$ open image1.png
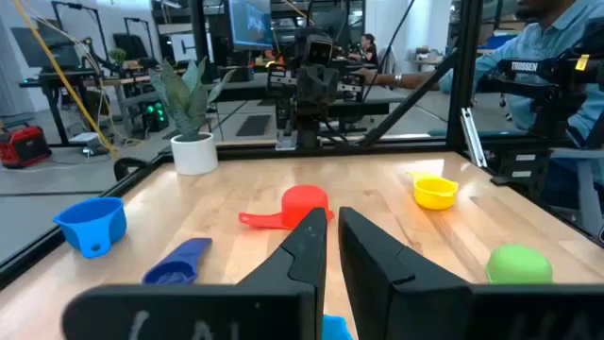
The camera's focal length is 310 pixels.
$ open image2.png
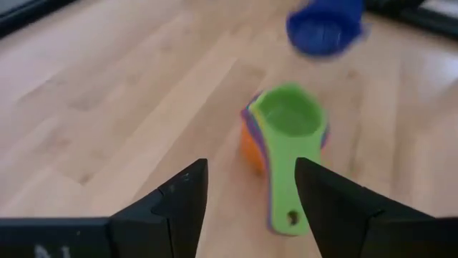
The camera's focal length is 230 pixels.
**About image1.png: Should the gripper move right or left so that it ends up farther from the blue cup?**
Right

